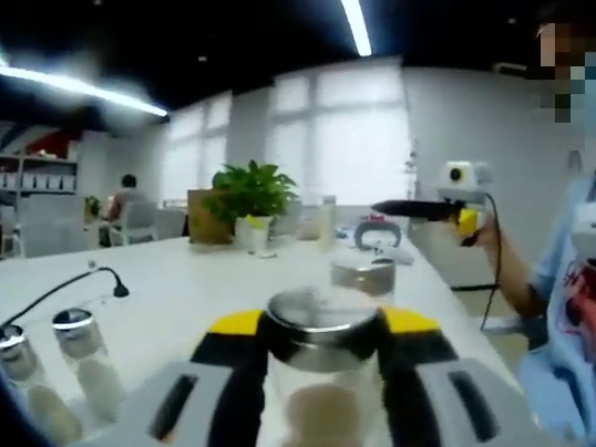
Report the depth value at pixel (197, 147). In m, please. Digits only.
3.311
At what distance from the camera does pixel (202, 216) appear (m)? Digits only.
1.020
I'd like to know the distance between pixel (183, 288) and pixel (334, 216). In m, please. Digits only.
0.691
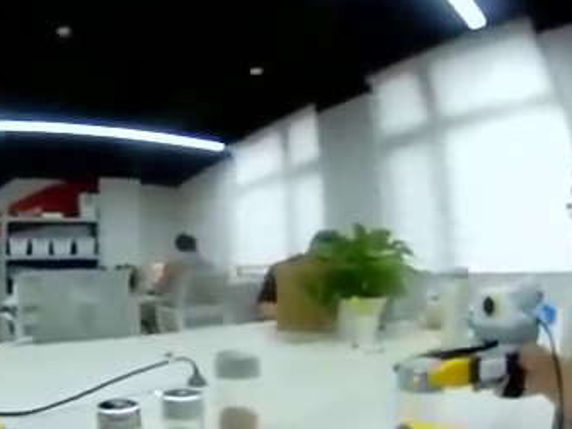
Report the depth value at pixel (445, 118). In m, please. Digits only.
2.602
At what distance from the camera does pixel (314, 206) appear (m)? Digits only.
3.626
I'd like to know the distance between pixel (165, 125) and pixel (409, 19). In m, please. Digits only.
3.106
